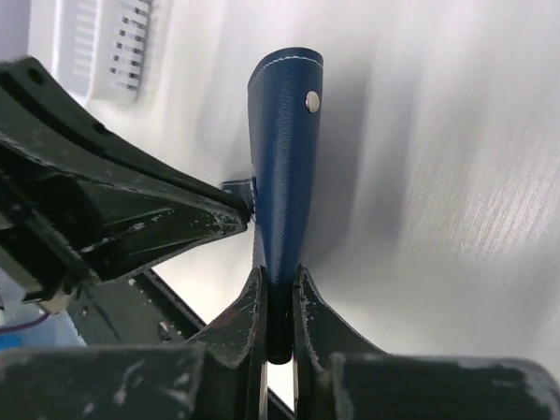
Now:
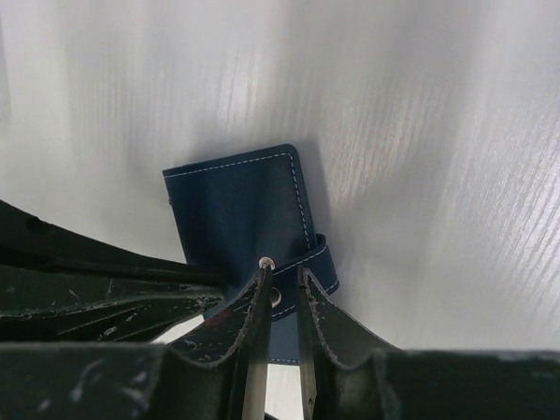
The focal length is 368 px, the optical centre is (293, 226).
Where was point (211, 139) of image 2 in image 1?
hidden
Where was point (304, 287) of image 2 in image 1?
on the gripper
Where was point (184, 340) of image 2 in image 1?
on the gripper
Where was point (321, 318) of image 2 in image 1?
on the gripper
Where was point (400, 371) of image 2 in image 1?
on the gripper
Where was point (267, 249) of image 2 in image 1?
moved
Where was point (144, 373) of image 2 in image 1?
on the gripper
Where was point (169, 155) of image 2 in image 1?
hidden
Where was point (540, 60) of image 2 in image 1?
out of view
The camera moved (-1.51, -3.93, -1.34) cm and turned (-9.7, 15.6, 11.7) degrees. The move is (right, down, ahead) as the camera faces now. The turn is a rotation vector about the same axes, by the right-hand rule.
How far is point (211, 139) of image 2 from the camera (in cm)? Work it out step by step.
Match in image 1: hidden, so can't triangulate
Depth by eye ≈ 18.2 cm
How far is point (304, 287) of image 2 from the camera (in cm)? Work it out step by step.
Match in image 1: it moves with the camera, so can't triangulate
Depth by eye ≈ 11.8 cm
